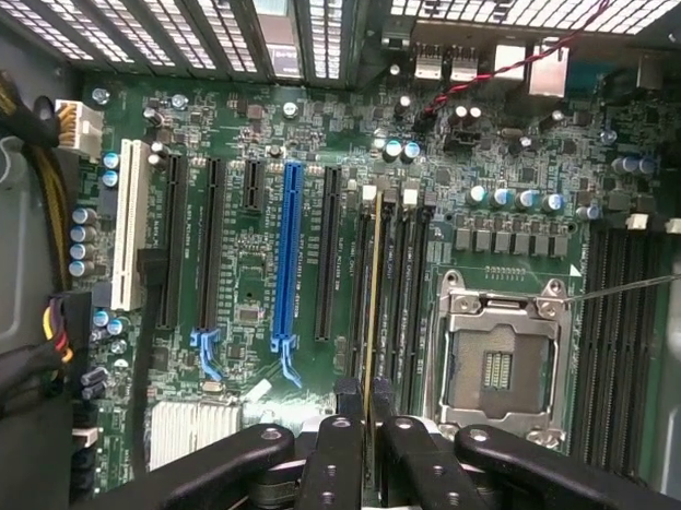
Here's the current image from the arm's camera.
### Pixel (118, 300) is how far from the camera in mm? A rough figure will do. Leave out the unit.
215

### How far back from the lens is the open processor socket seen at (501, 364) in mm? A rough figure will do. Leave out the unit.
232

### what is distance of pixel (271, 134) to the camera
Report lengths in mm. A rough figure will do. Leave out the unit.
229

